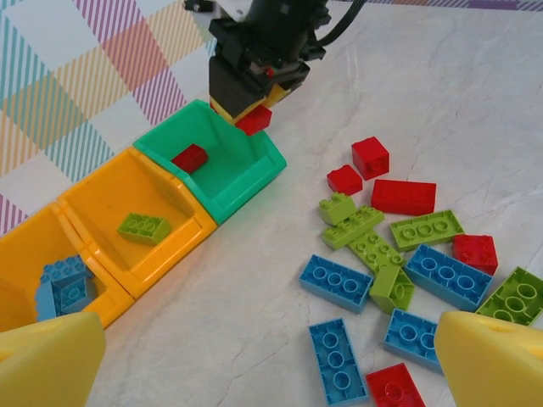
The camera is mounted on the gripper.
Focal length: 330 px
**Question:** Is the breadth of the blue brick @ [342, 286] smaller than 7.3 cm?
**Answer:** yep

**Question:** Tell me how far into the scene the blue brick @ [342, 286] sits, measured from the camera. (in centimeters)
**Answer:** 31.8 cm

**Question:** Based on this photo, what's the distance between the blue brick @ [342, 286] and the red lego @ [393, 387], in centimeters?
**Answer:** 9.5 cm

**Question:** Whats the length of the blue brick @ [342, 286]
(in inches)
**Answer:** 2.5 in

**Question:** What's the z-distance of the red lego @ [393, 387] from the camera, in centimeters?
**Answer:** 24.7 cm

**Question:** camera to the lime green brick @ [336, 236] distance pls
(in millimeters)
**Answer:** 345 mm

